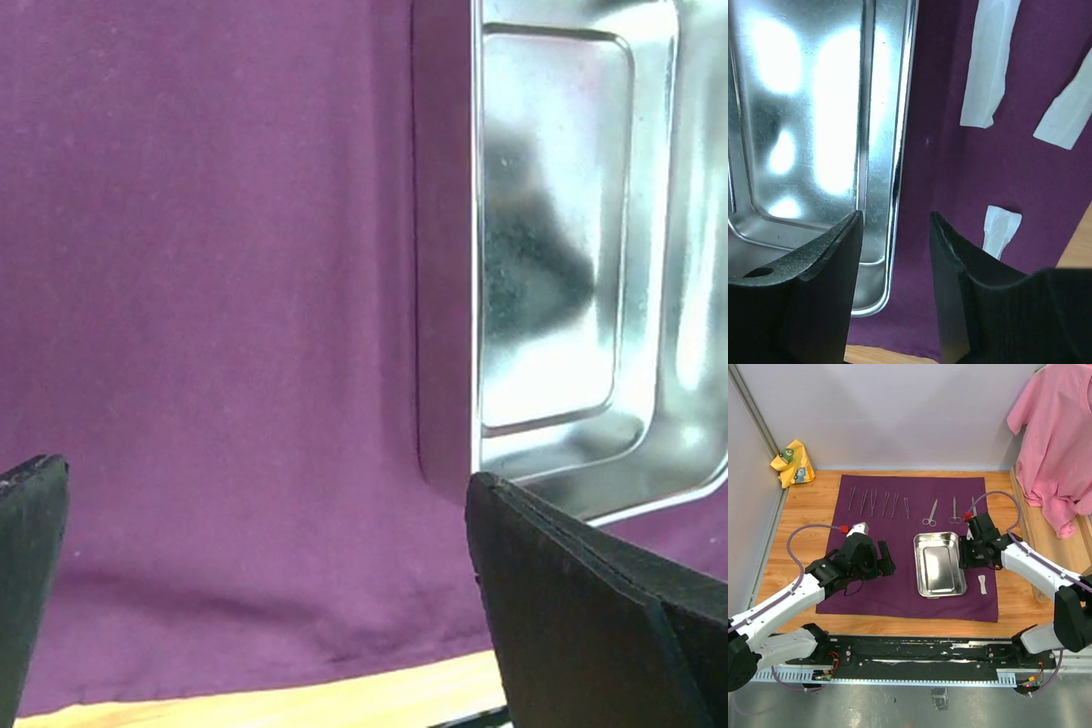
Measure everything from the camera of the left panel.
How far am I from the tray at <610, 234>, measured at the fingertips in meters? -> 0.254 metres
